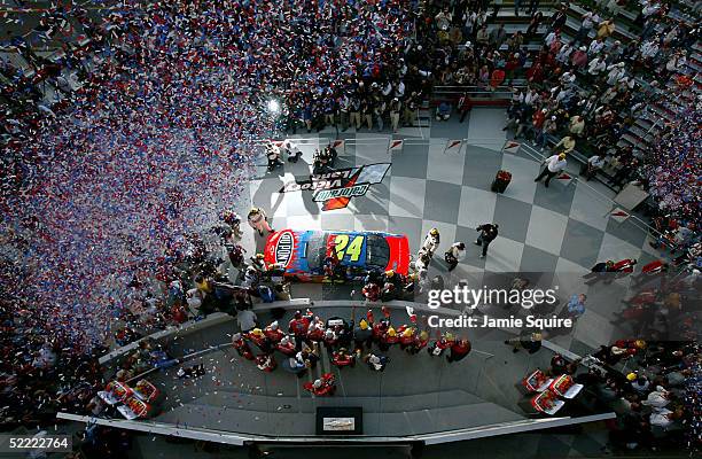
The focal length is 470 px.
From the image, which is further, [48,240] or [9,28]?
[9,28]

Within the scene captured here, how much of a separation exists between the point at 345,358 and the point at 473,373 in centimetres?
314

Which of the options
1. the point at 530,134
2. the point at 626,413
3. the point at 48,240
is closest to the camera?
the point at 626,413

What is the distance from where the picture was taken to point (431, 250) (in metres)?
12.2

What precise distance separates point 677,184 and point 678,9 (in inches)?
240

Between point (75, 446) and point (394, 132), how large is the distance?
41.6 ft

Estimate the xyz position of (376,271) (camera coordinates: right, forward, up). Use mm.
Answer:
(668, 12047, -1084)

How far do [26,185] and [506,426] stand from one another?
1447 centimetres

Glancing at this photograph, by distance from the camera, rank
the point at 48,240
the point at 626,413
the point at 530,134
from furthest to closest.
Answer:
1. the point at 530,134
2. the point at 48,240
3. the point at 626,413

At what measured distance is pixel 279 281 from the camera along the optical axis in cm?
1189

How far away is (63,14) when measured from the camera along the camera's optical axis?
16.7m

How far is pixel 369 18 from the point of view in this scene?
16.4m

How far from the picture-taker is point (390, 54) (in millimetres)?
15898

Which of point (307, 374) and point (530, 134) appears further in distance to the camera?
point (530, 134)

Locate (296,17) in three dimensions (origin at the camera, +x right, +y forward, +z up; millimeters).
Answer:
(-1895, 16188, 7362)

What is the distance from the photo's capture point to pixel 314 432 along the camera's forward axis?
10.5 m

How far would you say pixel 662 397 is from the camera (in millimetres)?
9891

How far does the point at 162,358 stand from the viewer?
11195 millimetres

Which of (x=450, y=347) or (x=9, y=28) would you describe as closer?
(x=450, y=347)

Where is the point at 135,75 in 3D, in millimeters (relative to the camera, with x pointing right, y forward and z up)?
(-7138, 15445, 5121)

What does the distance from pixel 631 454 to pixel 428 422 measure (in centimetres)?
444

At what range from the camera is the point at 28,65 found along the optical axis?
15.8 meters

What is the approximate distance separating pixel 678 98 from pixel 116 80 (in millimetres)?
17822
